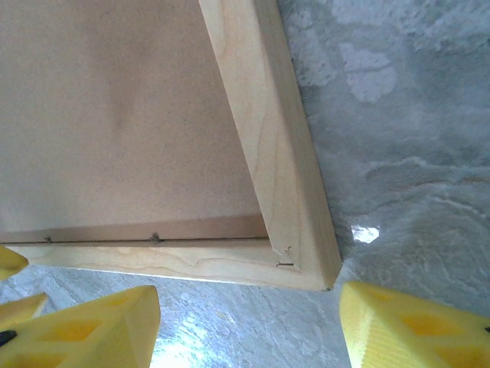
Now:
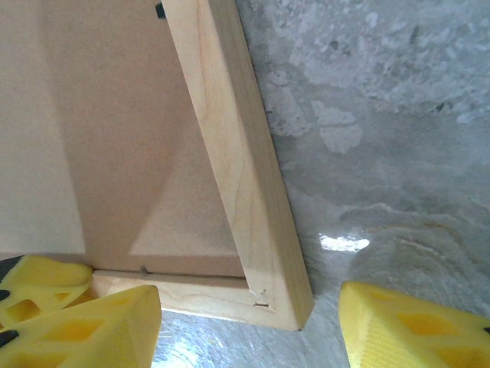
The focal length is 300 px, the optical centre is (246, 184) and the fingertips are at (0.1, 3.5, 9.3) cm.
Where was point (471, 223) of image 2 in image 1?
out of view
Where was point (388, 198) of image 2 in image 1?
[423, 151]
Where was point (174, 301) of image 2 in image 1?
[188, 268]
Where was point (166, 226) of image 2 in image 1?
[179, 186]
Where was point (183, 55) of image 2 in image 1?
out of view
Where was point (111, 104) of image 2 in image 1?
[119, 53]
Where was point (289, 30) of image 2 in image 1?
out of view
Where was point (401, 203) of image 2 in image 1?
[437, 156]
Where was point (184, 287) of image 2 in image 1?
[200, 252]
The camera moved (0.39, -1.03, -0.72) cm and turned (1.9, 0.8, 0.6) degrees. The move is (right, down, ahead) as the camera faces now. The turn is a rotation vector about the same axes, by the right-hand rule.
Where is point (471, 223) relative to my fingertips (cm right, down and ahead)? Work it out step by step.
Match in image 1: out of view, so can't triangulate
Depth ≈ 7.5 cm
Right of the camera = (x - centre x) * depth / focal length = (471 - 246) * 7.5 / 300 = 5.6 cm
Down from the camera = (y - centre y) * depth / focal length = (223 - 184) * 7.5 / 300 = 1.0 cm
Offset = (right, down, depth) - fingertips = (5.6, 1.0, 7.5) - (0.1, 3.5, 9.3) = (5.5, -2.5, -1.8) cm
Between the fingers? no
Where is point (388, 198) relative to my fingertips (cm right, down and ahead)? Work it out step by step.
Match in image 1: (423, 151)
Lens distortion: small
Without the rotation = (423, 151) rotated by (-1.9, -0.8, -0.6) degrees = (417, 159)
Shift in y = 159 - 198 = -39 px
Pixels from centre = 159 - 184 = -25 px
Depth = (focal length * move down - pixels from centre * move ahead) / shift = (300 * (-1.03) - (-25) * (-0.72)) / (-39) = (-309 - 18) / (-39) = -327 / (-39) = 8.4 cm
Right of the camera = (x - centre x) * depth / focal length = (388 - 246) * 8.4 / 300 = 4.0 cm
Down from the camera = (y - centre y) * depth / focal length = (198 - 184) * 8.4 / 300 = 0.4 cm
Offset = (right, down, depth) - fingertips = (4.0, 0.4, 8.4) - (0.1, 3.5, 9.3) = (3.9, -3.1, -0.9) cm
Between the fingers? no
